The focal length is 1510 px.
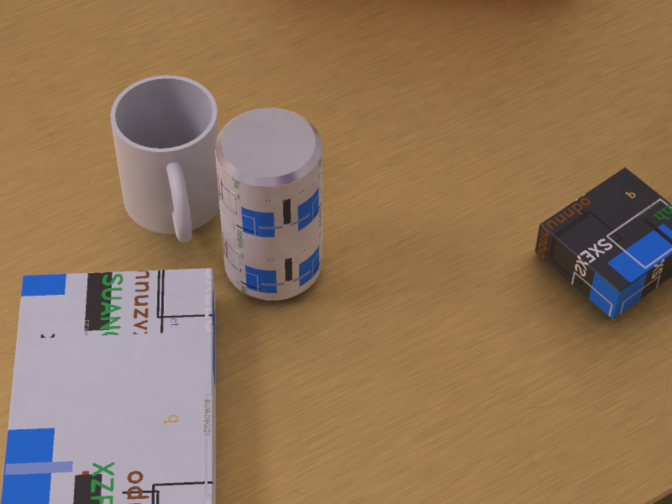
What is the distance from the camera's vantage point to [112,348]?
0.94m

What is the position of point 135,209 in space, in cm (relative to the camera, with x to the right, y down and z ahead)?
(-13.7, -2.9, 103.1)

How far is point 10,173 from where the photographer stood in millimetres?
1072

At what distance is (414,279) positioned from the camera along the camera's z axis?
1015mm

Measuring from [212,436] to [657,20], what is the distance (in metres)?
0.52

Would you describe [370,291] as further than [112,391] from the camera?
Yes

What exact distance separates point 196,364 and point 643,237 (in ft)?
1.01

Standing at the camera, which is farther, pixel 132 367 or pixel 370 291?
pixel 370 291

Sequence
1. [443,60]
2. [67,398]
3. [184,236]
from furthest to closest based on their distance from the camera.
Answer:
[443,60] → [184,236] → [67,398]

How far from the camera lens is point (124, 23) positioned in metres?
1.17

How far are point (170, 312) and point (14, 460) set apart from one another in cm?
13.7

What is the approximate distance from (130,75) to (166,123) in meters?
0.10

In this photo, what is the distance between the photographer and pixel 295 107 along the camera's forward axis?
1.11m

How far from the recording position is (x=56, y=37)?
1.16 metres

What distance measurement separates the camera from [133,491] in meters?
0.87

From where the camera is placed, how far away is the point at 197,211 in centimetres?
102.9

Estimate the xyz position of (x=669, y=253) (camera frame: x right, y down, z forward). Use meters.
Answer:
(0.219, 0.001, 0.991)
